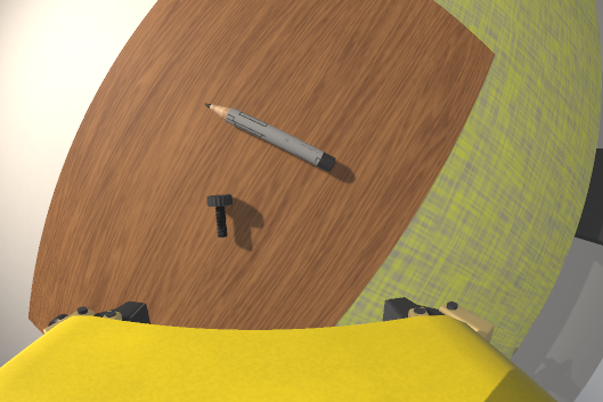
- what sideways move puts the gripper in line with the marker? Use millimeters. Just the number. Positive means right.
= +4
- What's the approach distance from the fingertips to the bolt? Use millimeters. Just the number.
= 142
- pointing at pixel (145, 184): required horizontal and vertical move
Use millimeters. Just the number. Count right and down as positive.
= (-133, -54)
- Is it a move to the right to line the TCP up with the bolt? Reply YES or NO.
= NO
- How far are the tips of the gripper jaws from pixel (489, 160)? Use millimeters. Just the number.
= 310
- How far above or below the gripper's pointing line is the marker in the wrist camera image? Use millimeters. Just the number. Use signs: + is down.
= -95
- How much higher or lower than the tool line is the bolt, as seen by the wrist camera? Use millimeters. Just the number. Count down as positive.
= -35
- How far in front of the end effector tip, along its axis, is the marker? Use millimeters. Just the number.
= 148
